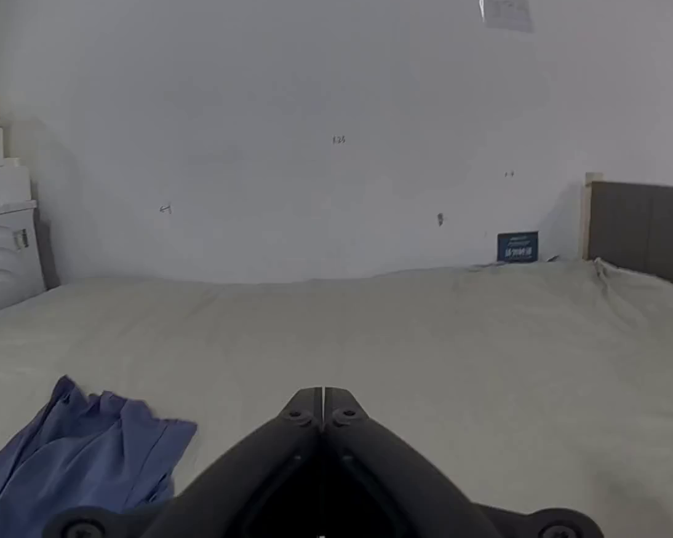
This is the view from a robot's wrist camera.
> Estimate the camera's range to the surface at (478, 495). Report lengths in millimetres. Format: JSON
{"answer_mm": 311}
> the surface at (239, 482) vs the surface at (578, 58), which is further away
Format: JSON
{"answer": "surface at (578, 58)"}
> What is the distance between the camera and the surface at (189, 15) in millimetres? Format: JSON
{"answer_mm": 971}
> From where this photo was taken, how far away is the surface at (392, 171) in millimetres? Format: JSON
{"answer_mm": 1127}
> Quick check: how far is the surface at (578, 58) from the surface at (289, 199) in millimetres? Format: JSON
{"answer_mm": 1283}
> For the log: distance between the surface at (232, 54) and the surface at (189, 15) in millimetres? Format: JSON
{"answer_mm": 259}
